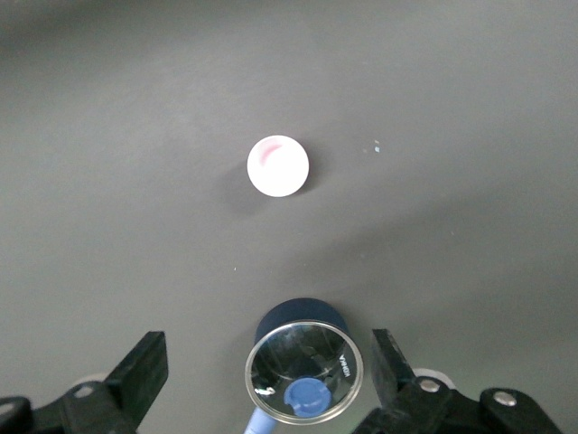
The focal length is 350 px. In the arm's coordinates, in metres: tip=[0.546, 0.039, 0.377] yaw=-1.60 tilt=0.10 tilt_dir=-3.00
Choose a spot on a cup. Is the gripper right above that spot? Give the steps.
Cup: pixel (277, 165)
Spot straight below the gripper: (280, 214)
Gap right in the picture ~ -0.002 m
Gap up in the picture ~ 0.075 m
Picture right, in the arm's axes = (cos(yaw), sin(yaw)) = (cos(-1.60), sin(-1.60)) = (-0.029, -1.000)
Picture up, in the arm's axes = (-sin(yaw), cos(yaw)) = (1.000, -0.029)
Move = gap right * picture right + gap up * picture up = -0.002 * (-0.029, -1.000) + 0.075 * (1.000, -0.029) = (0.075, 0.000) m
Goal = tip + move = (0.546, 0.039) + (0.075, 0.000) = (0.621, 0.039) m
Distance to move = sqrt(0.075**2 + 0.000**2) = 0.075 m
Lined up (within 0.02 m)? 0.075 >= 0.02, so no
